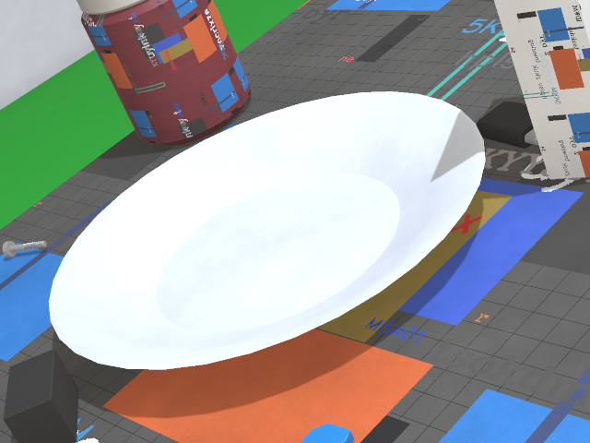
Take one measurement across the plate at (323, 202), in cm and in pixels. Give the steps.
Actual size ≈ 22.2 cm
Edges: (55, 330), (477, 130)
Size in pixels = √((477 − 55)² + (330 − 130)²) = 467 px
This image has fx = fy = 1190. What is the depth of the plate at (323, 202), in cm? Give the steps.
Distance from the camera = focal length × actual size ÷ size in pixels = 1190 × 22.2 ÷ 467 = 56.6 cm
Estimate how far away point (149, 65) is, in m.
0.72
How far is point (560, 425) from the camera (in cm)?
42.1
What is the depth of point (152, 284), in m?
0.60
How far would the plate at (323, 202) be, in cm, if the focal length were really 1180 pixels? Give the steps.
Distance from the camera = focal length × actual size ÷ size in pixels = 1180 × 22.2 ÷ 467 = 56.1 cm
